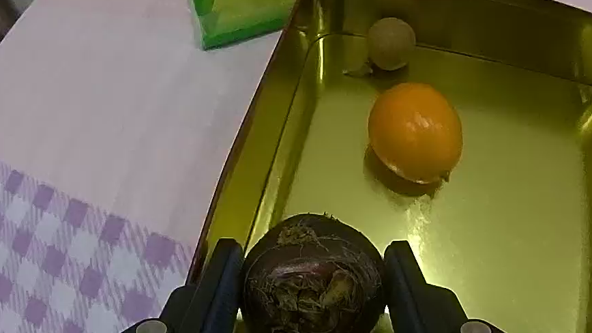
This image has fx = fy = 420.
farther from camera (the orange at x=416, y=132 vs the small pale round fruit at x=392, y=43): The small pale round fruit.
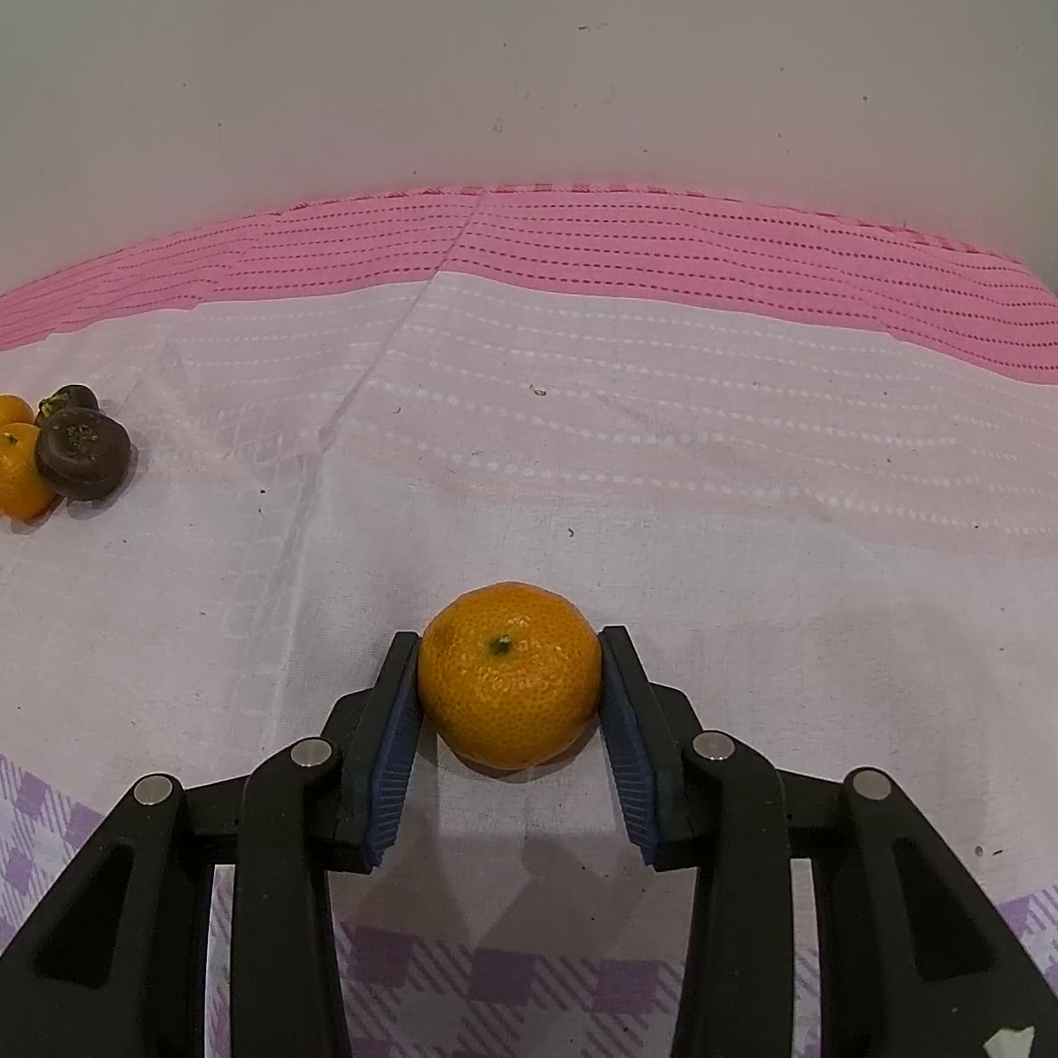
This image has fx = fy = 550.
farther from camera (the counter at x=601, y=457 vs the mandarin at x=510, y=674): The counter.
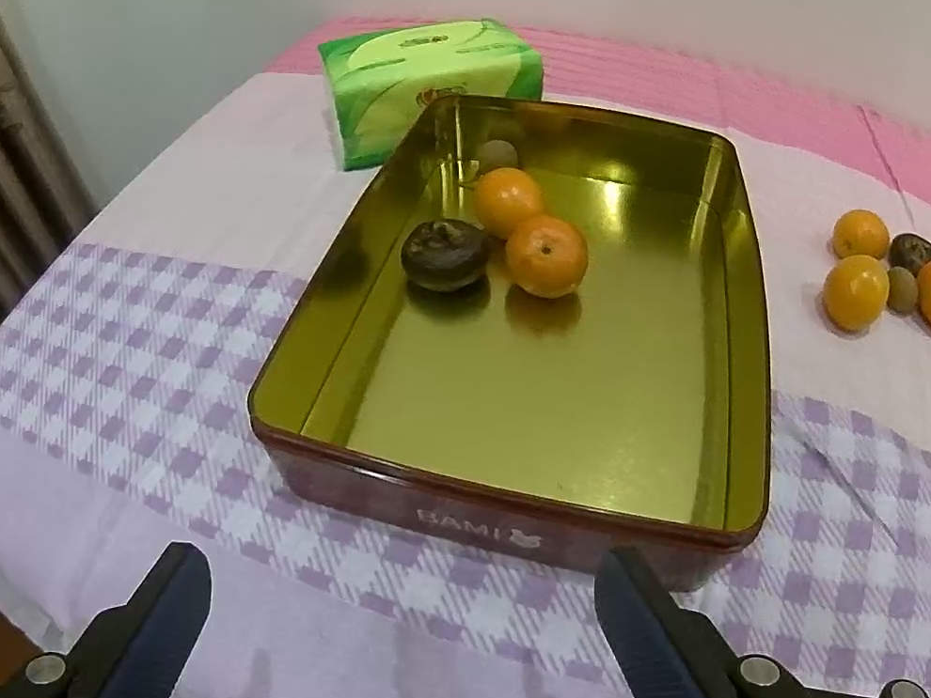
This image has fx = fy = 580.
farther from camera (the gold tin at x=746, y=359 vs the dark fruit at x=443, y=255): The dark fruit.
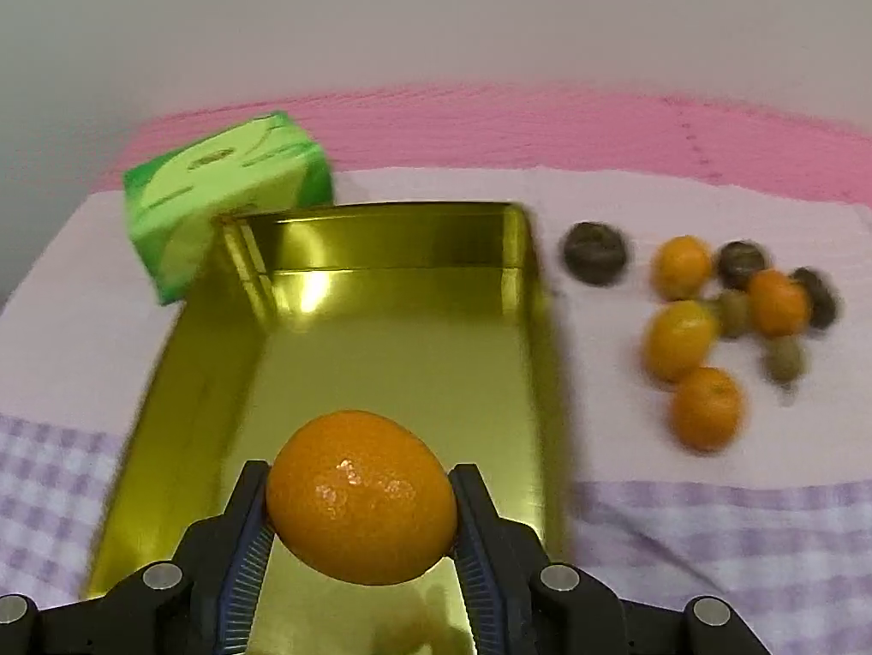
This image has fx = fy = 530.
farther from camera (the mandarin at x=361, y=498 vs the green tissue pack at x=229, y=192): The green tissue pack.
